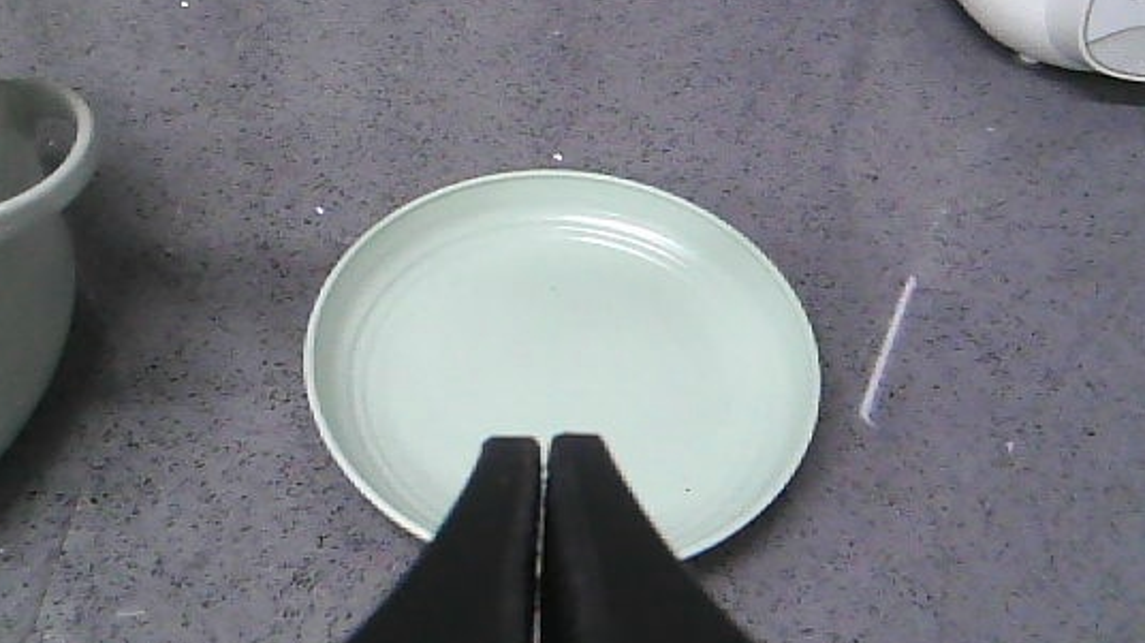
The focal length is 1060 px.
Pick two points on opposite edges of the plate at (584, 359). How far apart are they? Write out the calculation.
Real size ≈ 19.5 cm
Edge pixels: (306, 339), (819, 377)
Size in the image = sqrt((819 - 306)^2 + (377 - 339)^2) = 514 px
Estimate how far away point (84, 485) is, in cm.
38.7
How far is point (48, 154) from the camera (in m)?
0.361
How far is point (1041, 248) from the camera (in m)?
0.502
